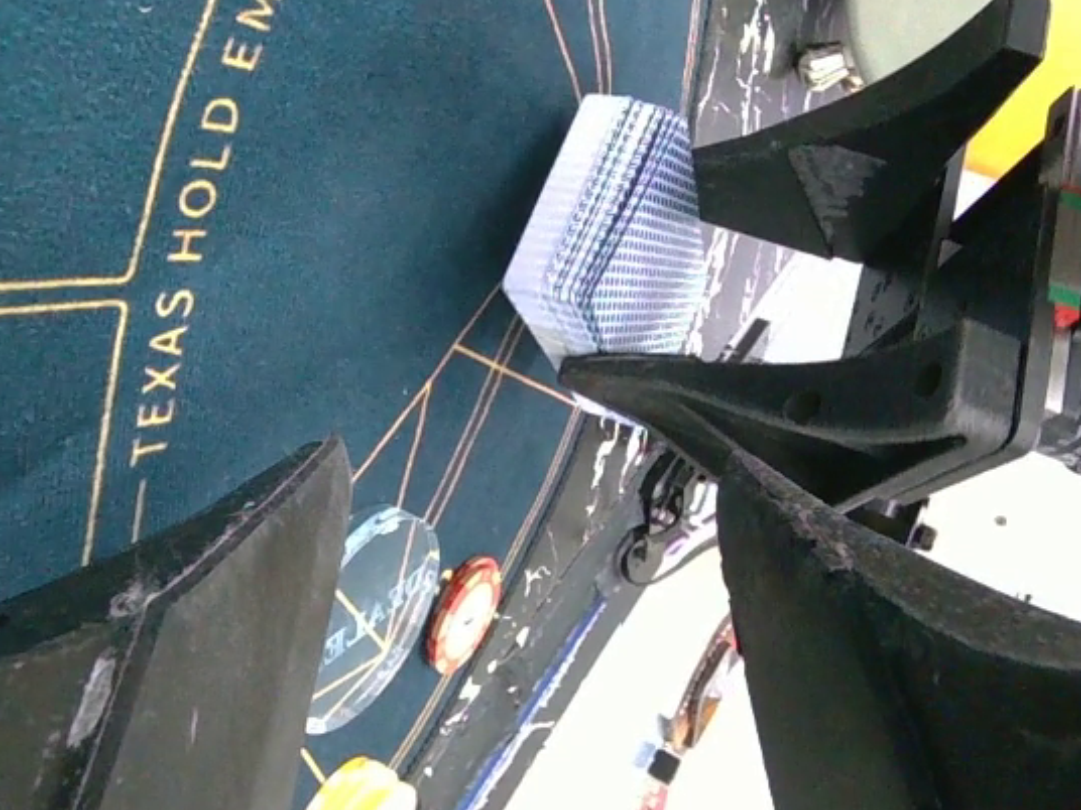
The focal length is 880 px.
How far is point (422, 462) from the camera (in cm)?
25.5
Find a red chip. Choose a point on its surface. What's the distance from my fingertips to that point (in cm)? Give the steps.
Where the fingertips would meet: pixel (524, 454), depth ≈ 14.9 cm
Red chip: pixel (468, 603), depth ≈ 30.1 cm
Ahead = object depth - fingertip depth = 30.1 - 14.9 = 15.2 cm
Right of the fingertips ≈ -2.2 cm
Down from the fingertips ≈ 7.0 cm
Straight-line distance = √(ahead² + right² + down²) = √(15.2² + (-2.2)² + 7.0²) = 16.9 cm
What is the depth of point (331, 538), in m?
0.14
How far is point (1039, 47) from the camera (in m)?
0.19
